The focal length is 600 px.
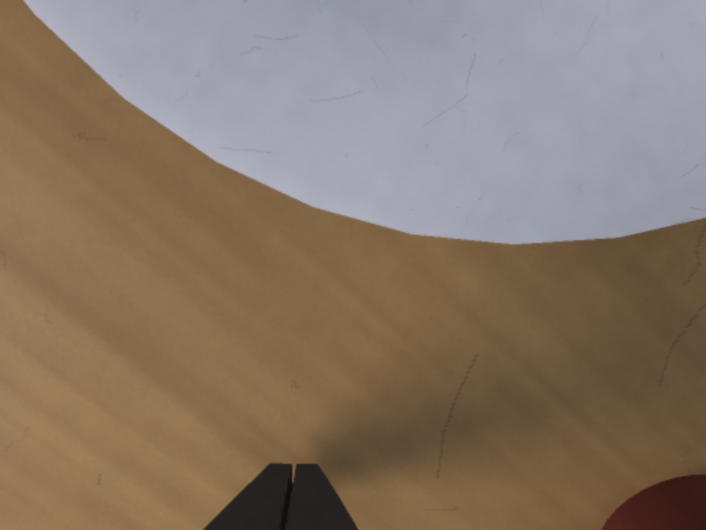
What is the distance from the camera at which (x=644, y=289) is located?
9.3 centimetres

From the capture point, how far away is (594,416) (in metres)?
0.10

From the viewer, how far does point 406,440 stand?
0.342 ft

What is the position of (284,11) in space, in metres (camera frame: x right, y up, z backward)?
(-0.008, 0.030, -0.072)

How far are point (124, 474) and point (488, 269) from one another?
0.245ft

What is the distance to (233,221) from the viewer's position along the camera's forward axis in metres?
0.09

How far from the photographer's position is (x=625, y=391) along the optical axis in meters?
0.10

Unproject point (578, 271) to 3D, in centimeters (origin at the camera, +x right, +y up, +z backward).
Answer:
(3.5, -0.1, -9.3)

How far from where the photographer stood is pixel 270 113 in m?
0.07

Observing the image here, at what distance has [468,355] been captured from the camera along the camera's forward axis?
98 millimetres

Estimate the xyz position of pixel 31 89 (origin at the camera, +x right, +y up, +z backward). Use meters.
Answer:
(-0.047, 0.025, -0.086)

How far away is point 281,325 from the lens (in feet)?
0.32

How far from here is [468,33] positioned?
74 millimetres
